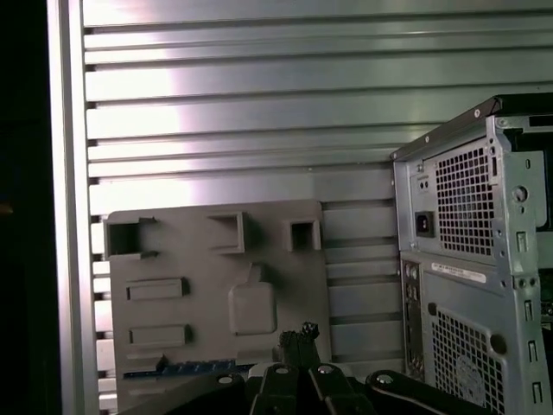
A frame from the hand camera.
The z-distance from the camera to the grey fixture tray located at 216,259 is 0.345 m.
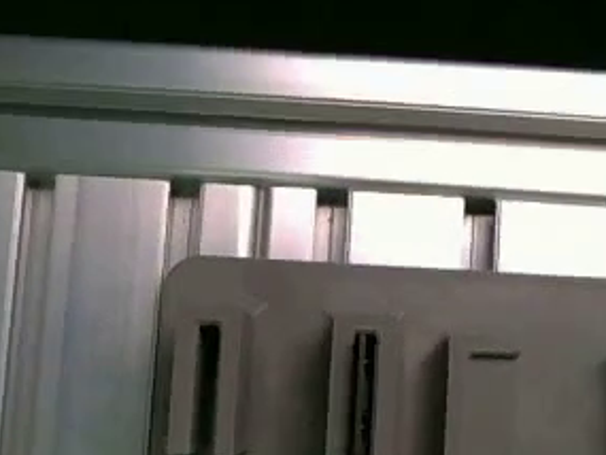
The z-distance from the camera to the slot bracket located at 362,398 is 0.187 m.
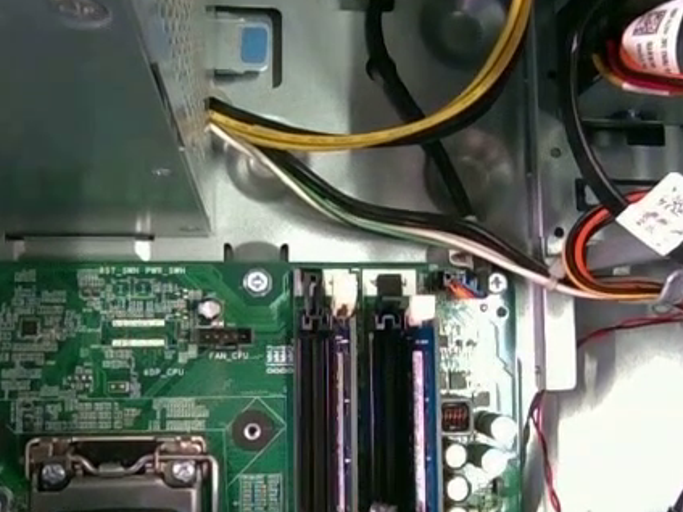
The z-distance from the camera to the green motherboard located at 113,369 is 0.178 m.
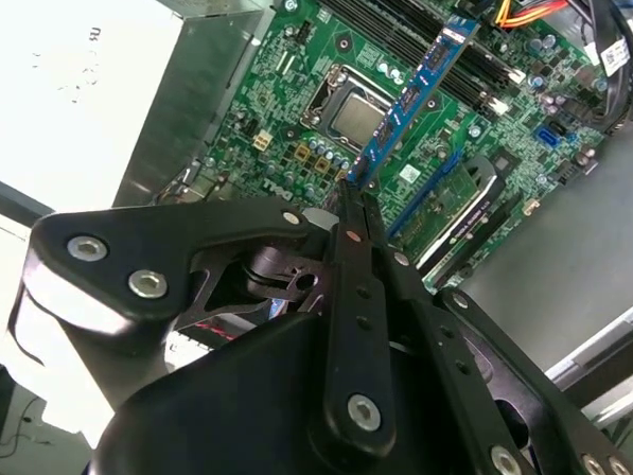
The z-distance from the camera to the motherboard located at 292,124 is 0.319 m.
